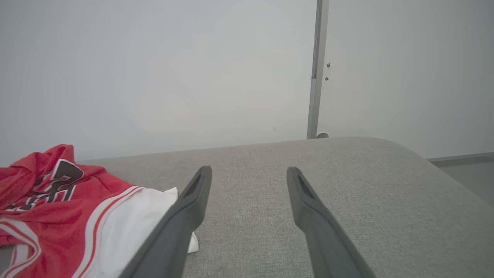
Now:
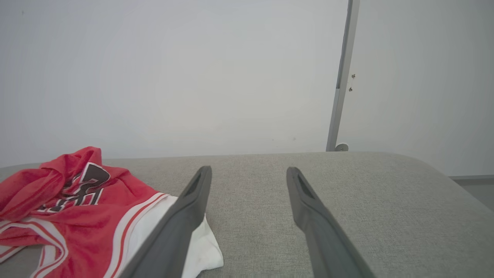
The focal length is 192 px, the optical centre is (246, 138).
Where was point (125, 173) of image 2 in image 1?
[100, 171]
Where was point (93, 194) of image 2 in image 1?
[65, 190]
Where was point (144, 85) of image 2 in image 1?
[119, 82]
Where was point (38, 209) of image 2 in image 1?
[7, 208]
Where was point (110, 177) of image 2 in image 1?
[84, 174]
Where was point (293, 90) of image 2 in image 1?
[271, 81]
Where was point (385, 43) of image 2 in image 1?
[357, 32]
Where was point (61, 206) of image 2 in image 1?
[32, 204]
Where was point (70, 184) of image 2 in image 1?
[41, 182]
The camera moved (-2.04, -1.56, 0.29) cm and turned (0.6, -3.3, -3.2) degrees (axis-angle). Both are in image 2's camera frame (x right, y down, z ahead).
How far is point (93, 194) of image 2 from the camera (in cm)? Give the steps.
Same point in image 1: (65, 190)
Lens distortion: too large to triangulate
Estimated depth ≈ 23.8 cm
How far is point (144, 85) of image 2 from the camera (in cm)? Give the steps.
Same point in image 1: (119, 82)
Lens distortion: small
Corrected for the turn = (119, 82) rotated by (-0.6, 3.3, 3.2) degrees = (138, 80)
Parallax in x = 138 - 144 = -6 px, too small to triangulate
Estimated depth ≈ 49.6 cm
